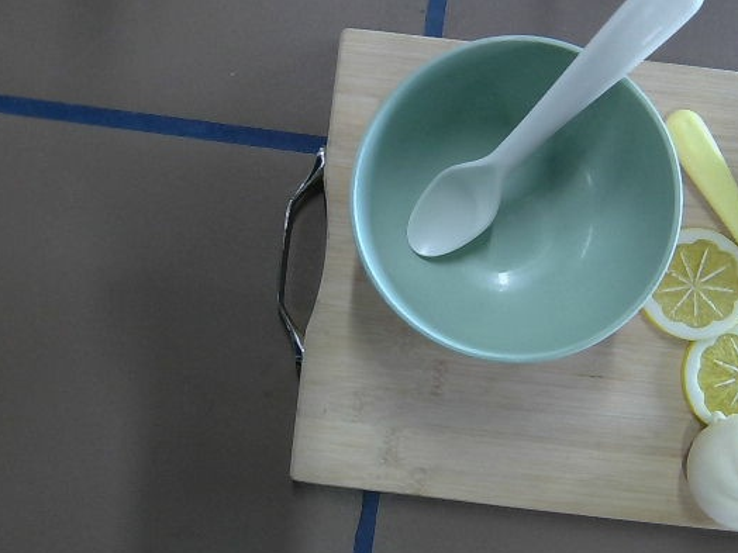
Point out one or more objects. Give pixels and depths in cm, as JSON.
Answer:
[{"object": "spoon", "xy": [566, 80], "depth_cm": 26.7}, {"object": "bowl", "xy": [552, 262], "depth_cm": 31.2}, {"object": "wooden board", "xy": [413, 448], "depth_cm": 34.0}]

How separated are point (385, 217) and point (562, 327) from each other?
0.094m

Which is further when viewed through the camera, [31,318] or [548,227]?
[31,318]

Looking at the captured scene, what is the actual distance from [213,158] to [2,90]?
0.401 ft

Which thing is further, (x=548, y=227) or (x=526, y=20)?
(x=526, y=20)

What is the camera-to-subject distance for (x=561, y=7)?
353mm

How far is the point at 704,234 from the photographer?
333mm

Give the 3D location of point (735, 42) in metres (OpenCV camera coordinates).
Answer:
(0.200, -0.128, 0.349)

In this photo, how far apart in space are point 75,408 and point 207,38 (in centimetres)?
21.4

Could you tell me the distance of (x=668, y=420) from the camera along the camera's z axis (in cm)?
33.4

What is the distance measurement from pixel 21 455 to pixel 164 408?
0.269 ft

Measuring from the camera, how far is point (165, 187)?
361mm

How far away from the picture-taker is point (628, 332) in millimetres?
337

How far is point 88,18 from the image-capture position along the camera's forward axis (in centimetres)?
36.6

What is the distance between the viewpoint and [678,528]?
342mm

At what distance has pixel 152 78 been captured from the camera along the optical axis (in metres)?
0.363

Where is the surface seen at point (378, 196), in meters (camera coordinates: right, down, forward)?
(0.004, -0.036, 0.296)
